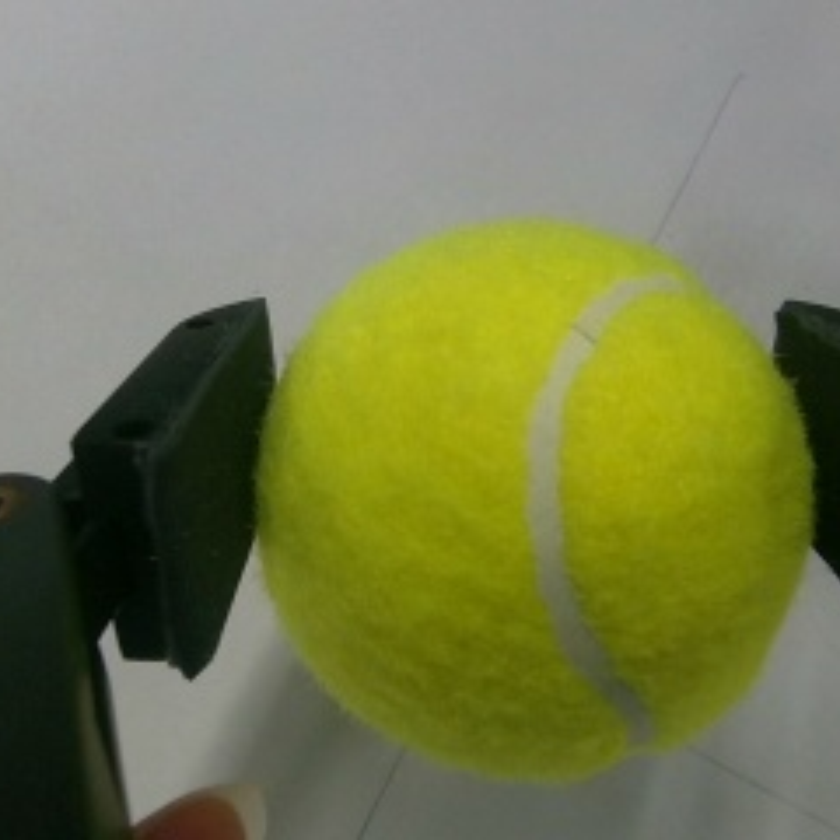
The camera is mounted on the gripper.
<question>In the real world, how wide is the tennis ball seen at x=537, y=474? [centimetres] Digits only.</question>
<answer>5</answer>
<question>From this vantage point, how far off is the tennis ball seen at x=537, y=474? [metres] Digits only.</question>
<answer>0.06</answer>
